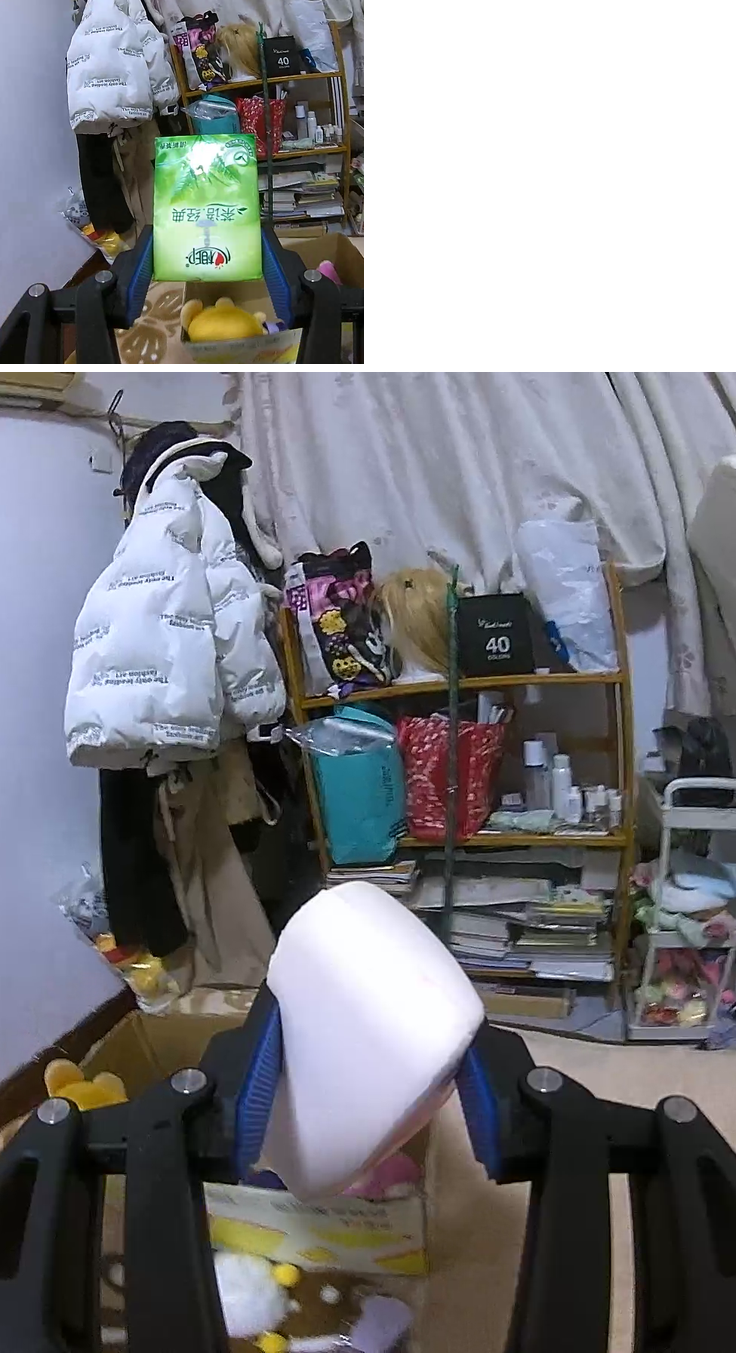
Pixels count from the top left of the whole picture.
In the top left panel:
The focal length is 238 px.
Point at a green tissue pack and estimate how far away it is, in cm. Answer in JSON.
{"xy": [205, 207], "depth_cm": 10.8}
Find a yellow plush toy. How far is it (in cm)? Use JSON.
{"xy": [223, 322], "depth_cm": 21.2}
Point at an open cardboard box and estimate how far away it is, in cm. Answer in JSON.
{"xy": [346, 250], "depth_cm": 30.3}
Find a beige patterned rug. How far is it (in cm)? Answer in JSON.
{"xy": [153, 342], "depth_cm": 31.5}
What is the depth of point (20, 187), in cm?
77.3
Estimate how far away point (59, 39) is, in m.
0.94
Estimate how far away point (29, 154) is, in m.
0.83
